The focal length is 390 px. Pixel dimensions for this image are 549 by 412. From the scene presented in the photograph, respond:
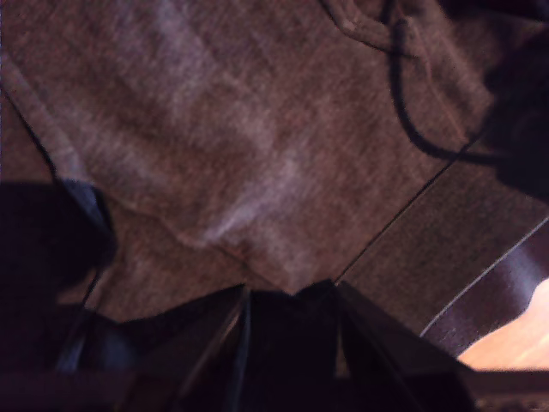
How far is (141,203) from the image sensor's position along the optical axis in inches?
4.71

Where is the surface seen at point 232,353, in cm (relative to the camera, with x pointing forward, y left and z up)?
(10.6, 1.4, -3.8)

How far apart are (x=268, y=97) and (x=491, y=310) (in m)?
0.13

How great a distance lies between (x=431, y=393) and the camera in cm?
6.5

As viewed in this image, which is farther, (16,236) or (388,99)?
(388,99)

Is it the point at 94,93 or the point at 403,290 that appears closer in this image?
the point at 94,93

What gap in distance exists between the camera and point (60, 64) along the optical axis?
4.23 inches

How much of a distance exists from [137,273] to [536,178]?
0.15 metres

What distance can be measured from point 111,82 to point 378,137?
8.9 centimetres

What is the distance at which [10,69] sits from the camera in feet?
0.34

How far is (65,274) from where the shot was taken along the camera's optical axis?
11.9 cm

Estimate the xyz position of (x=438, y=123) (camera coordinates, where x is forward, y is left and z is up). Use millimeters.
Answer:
(145, -58, 34)

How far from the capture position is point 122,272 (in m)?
0.12

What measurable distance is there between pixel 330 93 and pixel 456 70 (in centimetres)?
5.0

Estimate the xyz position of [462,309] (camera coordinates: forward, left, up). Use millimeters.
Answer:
(161, -74, -39)

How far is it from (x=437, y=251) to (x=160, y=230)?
103mm

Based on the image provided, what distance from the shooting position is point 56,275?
118 millimetres

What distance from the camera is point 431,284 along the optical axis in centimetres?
15.1

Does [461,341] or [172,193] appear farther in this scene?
[461,341]

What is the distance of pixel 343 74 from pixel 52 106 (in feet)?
0.29

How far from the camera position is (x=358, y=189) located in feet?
0.46
